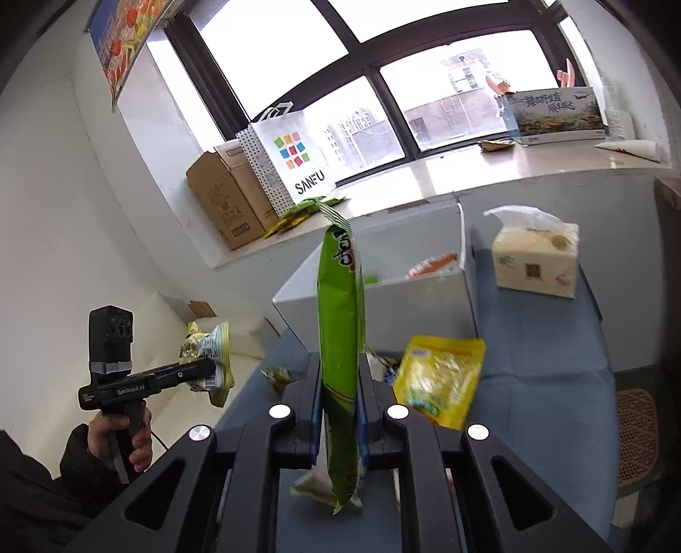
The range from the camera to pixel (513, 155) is 18.0 inches.
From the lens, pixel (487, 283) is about 14.9 inches away.
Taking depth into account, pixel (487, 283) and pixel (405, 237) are 6.7 inches apart.
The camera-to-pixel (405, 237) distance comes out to 18.3 inches.
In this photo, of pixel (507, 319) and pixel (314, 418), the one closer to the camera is pixel (314, 418).
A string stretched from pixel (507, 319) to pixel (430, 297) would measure 5.3 inches.
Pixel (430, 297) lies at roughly 11.1 inches from the camera.
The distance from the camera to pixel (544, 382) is 8.1 inches.
